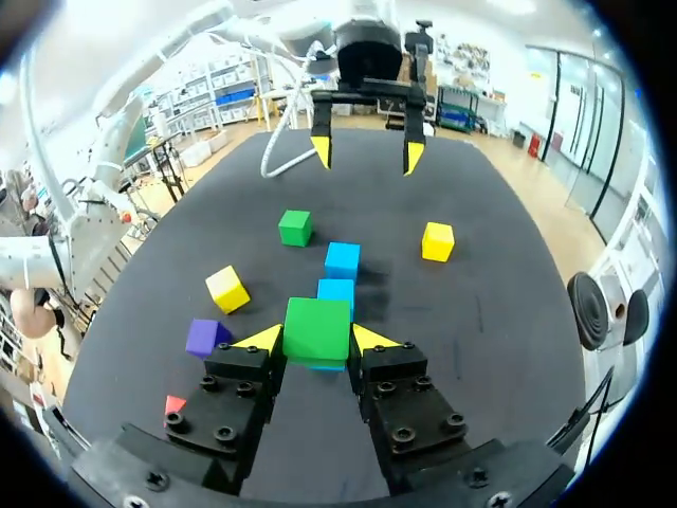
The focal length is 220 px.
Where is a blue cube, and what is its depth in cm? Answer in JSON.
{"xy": [342, 261], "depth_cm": 20.6}
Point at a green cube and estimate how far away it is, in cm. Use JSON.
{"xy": [294, 224], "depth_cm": 24.8}
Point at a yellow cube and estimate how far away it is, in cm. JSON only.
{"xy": [229, 293], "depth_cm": 19.2}
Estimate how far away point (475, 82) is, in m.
2.57
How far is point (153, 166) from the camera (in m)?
2.54
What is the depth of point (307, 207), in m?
0.32
